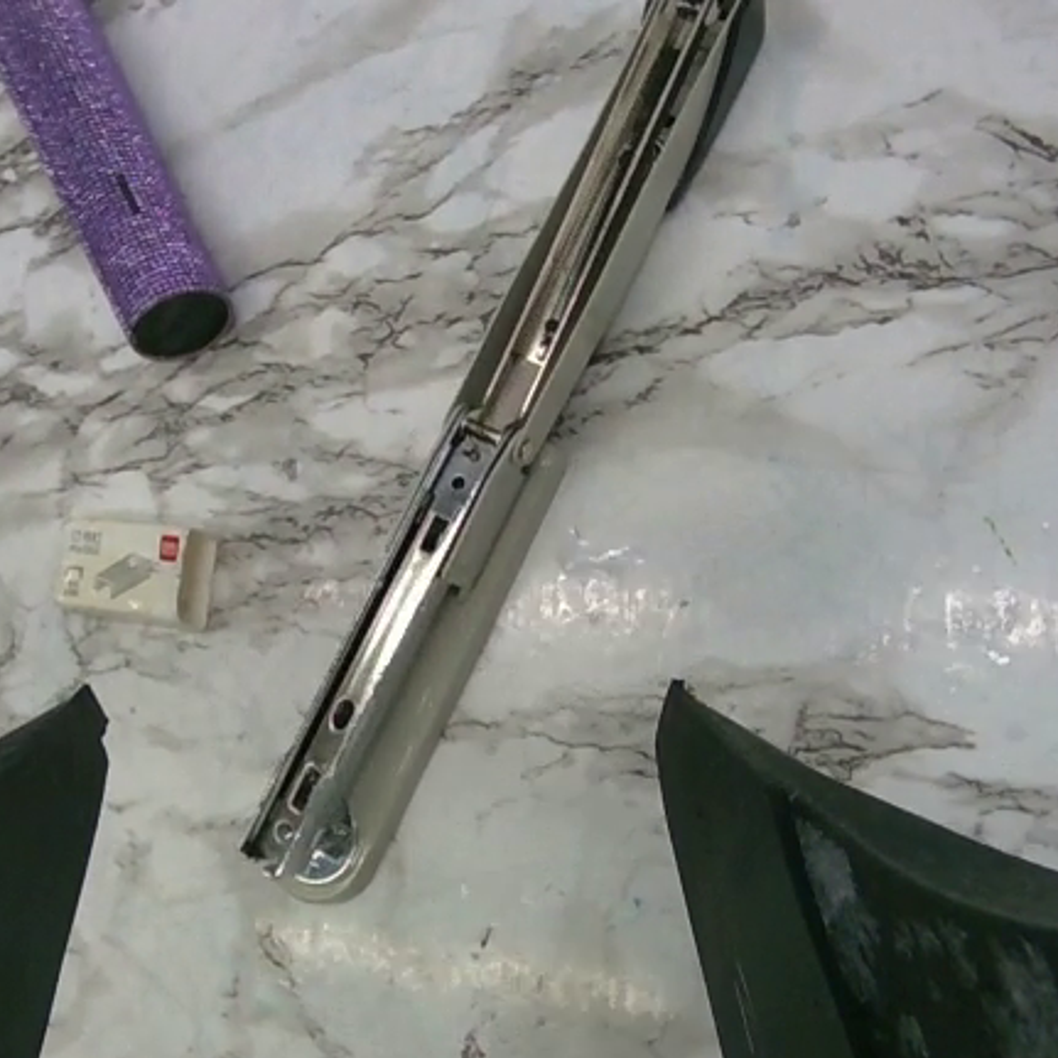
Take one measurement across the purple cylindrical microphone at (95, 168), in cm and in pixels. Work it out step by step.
Real size ≈ 3.7 cm
Edge pixels: (57, 188), (154, 140)
Size in the image = √((154 − 57)² + (188 − 140)²) = 108 px
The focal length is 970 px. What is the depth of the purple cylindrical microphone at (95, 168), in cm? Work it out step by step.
Distance from the camera = focal length × real size / size in the image = 970 × 3.7 / 108 = 33.2 cm
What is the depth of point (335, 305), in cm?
31.5
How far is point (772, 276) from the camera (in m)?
0.258
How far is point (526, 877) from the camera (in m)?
0.267
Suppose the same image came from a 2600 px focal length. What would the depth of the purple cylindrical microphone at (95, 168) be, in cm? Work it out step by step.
Distance from the camera = focal length × real size / size in the image = 2600 × 3.7 / 108 = 89.1 cm
